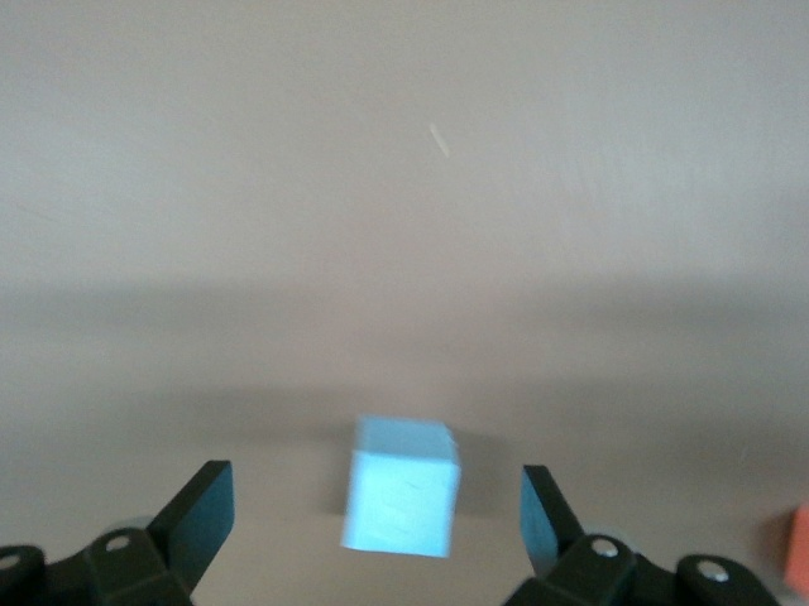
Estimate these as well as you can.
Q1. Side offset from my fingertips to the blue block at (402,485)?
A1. Right: 0.7 cm

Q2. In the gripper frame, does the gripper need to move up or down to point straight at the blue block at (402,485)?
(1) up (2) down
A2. (2)

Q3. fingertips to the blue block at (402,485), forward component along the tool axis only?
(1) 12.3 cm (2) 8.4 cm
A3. (2)

